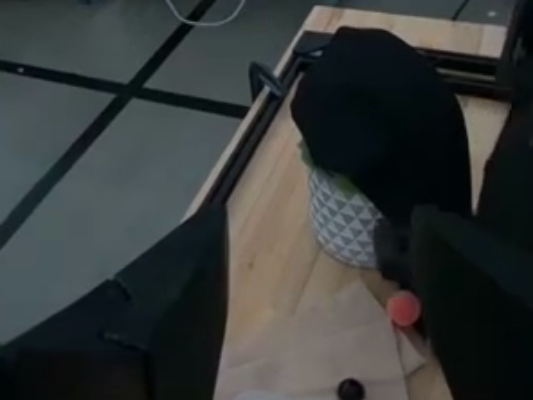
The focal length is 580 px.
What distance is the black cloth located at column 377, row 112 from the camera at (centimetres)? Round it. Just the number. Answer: 53
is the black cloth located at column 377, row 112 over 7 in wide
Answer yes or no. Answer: no
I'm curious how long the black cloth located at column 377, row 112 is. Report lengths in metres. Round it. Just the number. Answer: 0.19
